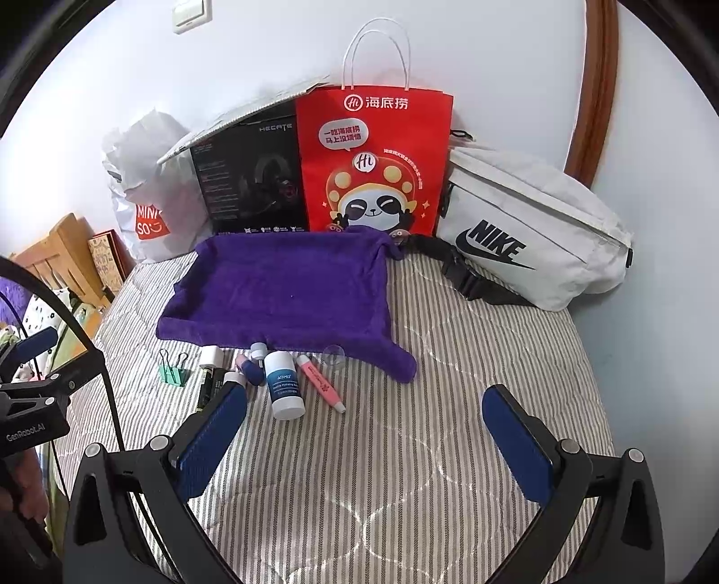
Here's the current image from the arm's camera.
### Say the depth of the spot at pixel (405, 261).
Approximately 465 mm.

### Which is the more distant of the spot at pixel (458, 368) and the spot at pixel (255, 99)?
The spot at pixel (255, 99).

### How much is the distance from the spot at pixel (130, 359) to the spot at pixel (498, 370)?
Approximately 558 mm.

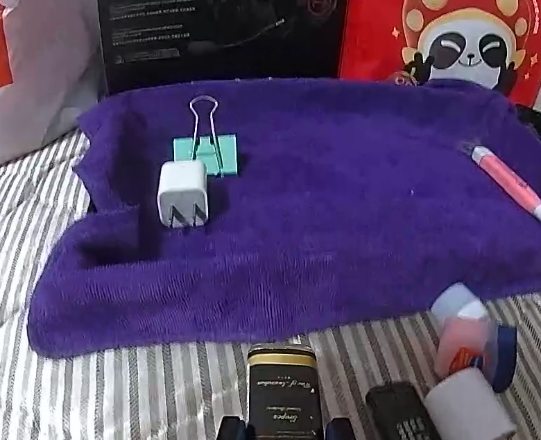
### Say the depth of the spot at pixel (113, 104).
Approximately 297 mm.

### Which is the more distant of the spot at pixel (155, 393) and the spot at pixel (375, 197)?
The spot at pixel (375, 197).

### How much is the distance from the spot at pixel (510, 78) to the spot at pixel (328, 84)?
Approximately 211 mm.

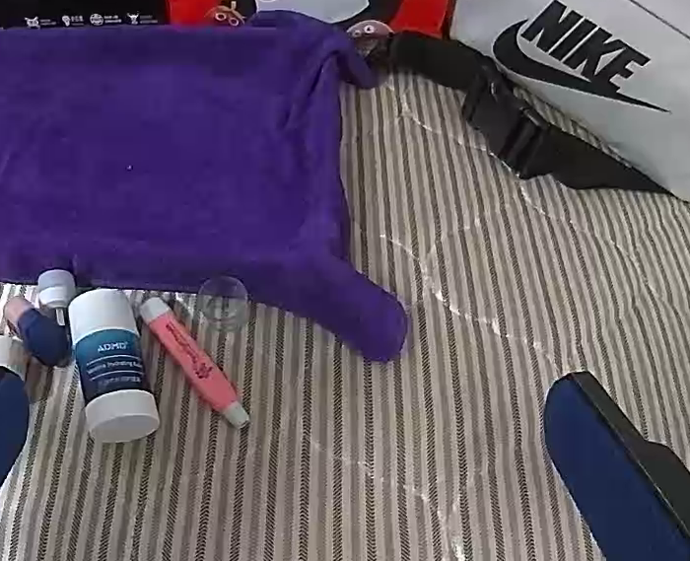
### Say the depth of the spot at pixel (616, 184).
Approximately 406 mm.

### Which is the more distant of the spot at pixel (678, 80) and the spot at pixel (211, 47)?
The spot at pixel (211, 47).

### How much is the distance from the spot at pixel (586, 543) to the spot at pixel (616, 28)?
Approximately 316 mm.

